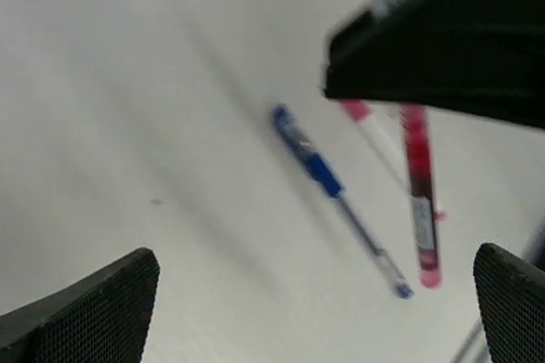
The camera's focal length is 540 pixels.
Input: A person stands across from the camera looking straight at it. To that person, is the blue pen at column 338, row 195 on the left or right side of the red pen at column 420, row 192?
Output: right
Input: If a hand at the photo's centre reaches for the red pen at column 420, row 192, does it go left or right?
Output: right
